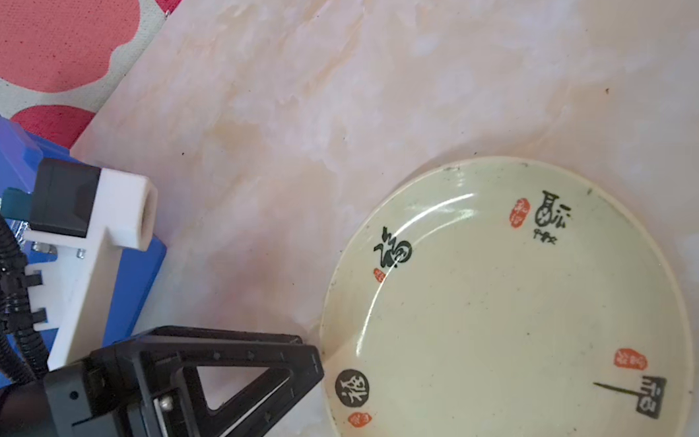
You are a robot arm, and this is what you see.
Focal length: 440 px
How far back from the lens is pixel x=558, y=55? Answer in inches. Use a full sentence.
Measured from the camera, pixel x=558, y=55 is 8.5 inches away.
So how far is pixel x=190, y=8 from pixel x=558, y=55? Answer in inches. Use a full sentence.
Measured point to point, pixel x=190, y=8 and pixel x=558, y=55 are 13.4 inches apart.
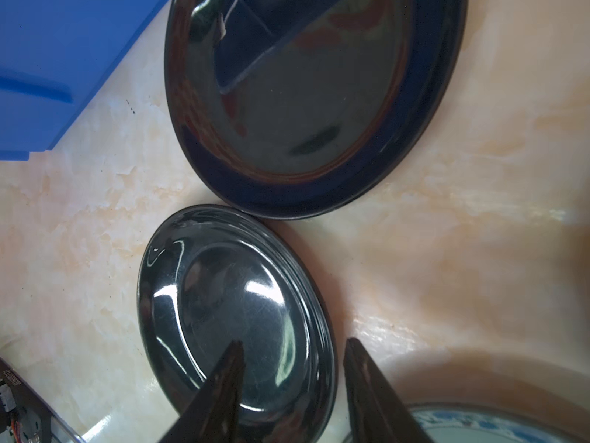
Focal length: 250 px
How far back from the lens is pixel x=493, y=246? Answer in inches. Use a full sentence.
Measured from the camera, pixel x=493, y=246 is 4.1 inches away.
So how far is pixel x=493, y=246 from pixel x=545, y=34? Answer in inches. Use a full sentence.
Measured point to point, pixel x=493, y=246 and pixel x=545, y=34 are 3.0 inches apart.
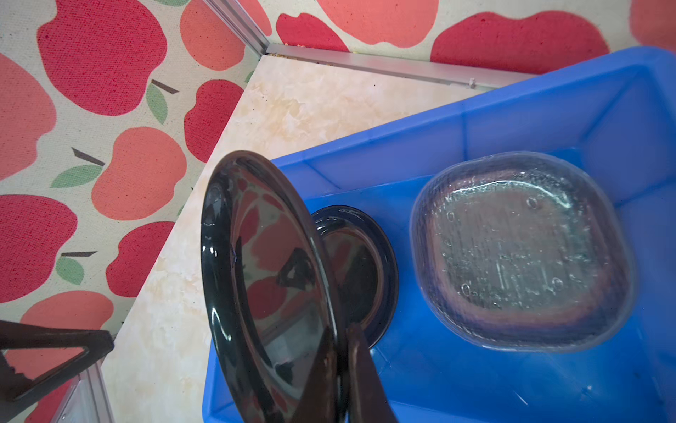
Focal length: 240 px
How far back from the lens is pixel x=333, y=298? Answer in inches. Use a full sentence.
Measured from the camera, pixel x=333, y=298 is 3.3 inches away.
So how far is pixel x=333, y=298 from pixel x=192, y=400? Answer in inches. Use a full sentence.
Measured point to point, pixel x=333, y=298 and pixel x=192, y=400 are 17.0 inches apart.
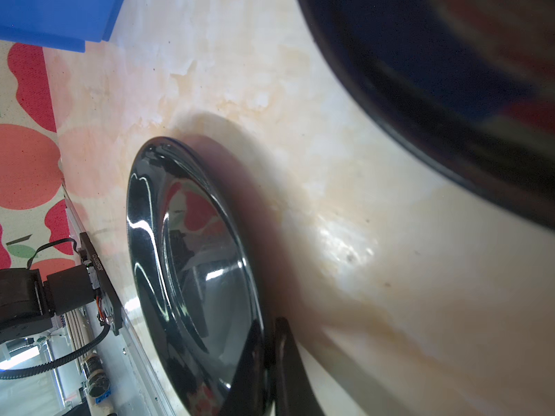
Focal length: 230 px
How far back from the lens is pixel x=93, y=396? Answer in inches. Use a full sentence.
Measured from the camera, pixel x=93, y=396 is 22.0 inches away.
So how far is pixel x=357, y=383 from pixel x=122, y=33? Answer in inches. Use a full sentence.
Measured point to point, pixel x=357, y=383 and pixel x=122, y=33 are 9.3 inches apart.
